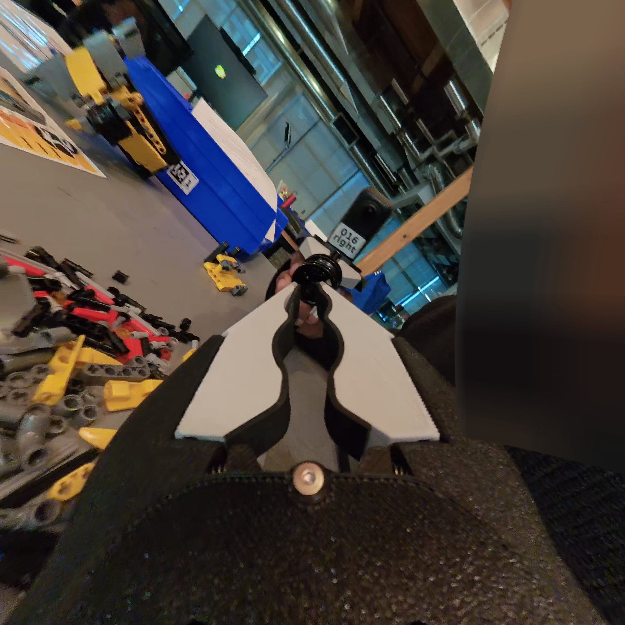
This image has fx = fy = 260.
- From the camera, how far is the spot at pixel (68, 164)? In inches, please.
= 9.2
- Tell me how far into the scene the spot at pixel (344, 390) sits, measured from the camera. In inches, please.
= 3.0
- Looking at this photo, what's the depth of the spot at pixel (72, 139)? In inches, please.
= 10.6
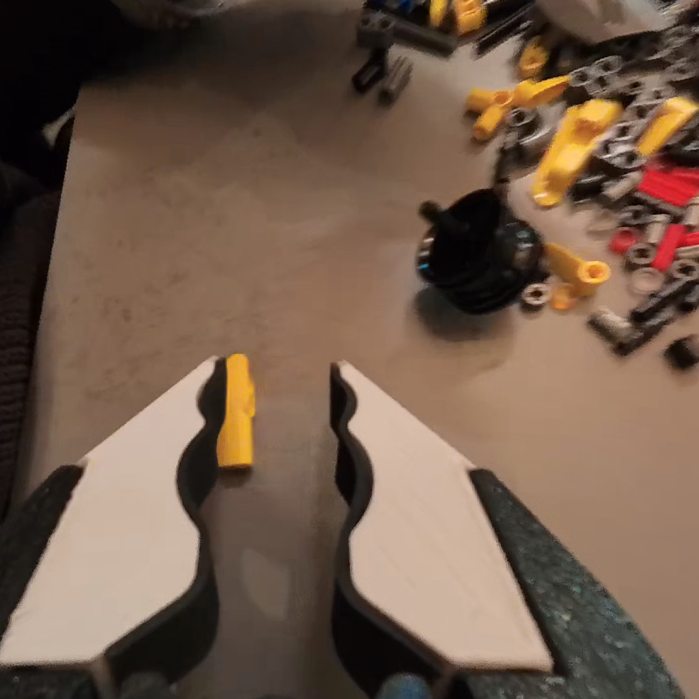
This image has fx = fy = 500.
- From the camera, how far is the spot at pixel (589, 417)? In inches, please.
= 6.2
- Tell me how far into the scene the spot at pixel (321, 490) sits, measured from the camera. In inches, please.
= 6.1
- Looking at this photo, what's the depth of the spot at pixel (433, 528)? In inches, please.
= 3.2
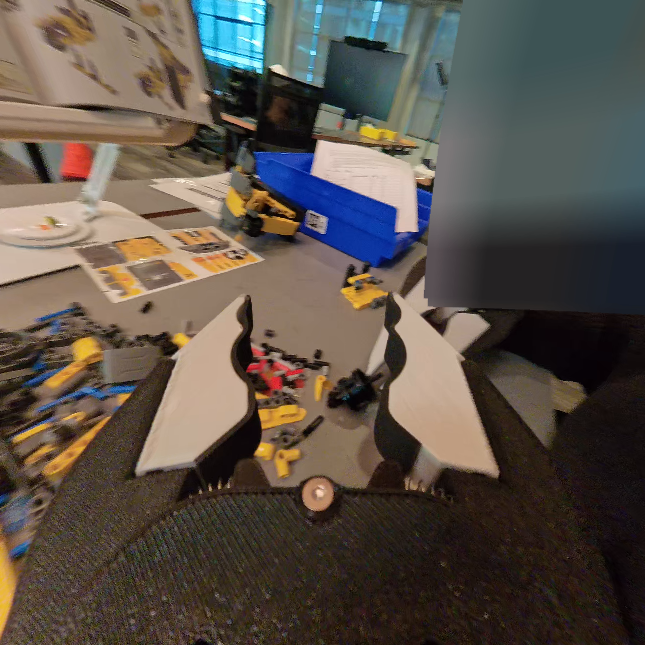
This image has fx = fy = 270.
- From the camera, how far is the spot at pixel (80, 336)? In inches, please.
= 8.7
- Tell me how far into the scene the spot at pixel (269, 77) sits, measured from the camera. In inches, please.
= 62.8
- Looking at this photo, what's the depth of the spot at pixel (4, 159)? In inches, please.
= 85.3
